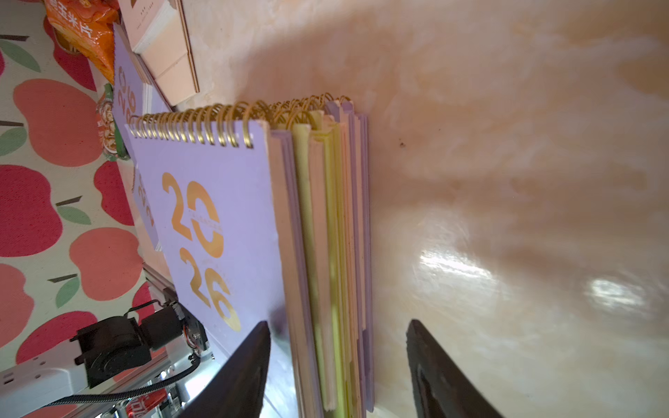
(1) The lilac calendar at 216,216 — how far ahead of the fingertips along the approach axis? Reply in plain English.
Solution: The lilac calendar at 216,216: 0.027 meters.
(2) how much do i slide the jaws over and up or down so they're lined up on the lilac calendar at 216,216
Reply in plain English.
Solution: About 0.054 meters left and 0.036 meters up.
